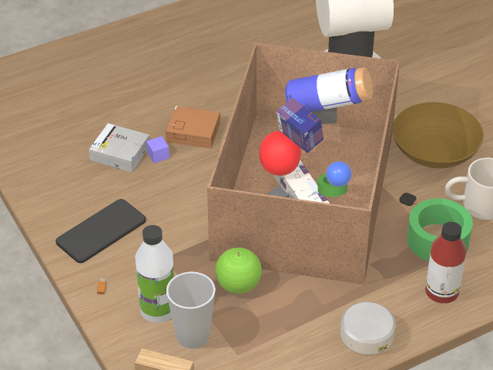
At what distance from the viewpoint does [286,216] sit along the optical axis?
203.3 centimetres

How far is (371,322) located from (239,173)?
42.8 cm

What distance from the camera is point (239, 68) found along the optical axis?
2.509 metres

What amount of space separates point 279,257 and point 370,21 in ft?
1.639

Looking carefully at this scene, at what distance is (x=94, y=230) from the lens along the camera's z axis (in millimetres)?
2182

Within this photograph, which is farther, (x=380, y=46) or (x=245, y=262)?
(x=380, y=46)

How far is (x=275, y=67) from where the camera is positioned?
7.599ft

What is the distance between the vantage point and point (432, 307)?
6.788ft

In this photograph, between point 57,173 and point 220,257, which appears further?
point 57,173

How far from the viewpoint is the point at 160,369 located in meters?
1.940

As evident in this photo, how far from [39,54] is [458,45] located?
834 mm

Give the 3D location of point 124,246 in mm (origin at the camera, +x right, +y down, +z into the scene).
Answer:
(-206, 103, 2168)

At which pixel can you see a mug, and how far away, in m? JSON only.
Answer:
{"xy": [476, 189], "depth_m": 2.176}

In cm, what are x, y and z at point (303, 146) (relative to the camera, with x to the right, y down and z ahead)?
(9.6, -6.5, 215.8)

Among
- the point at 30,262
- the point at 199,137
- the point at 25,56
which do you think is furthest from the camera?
the point at 30,262

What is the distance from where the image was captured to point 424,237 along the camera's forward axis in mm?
2116

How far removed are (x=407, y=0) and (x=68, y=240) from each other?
94.1 cm

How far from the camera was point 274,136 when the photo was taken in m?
2.191
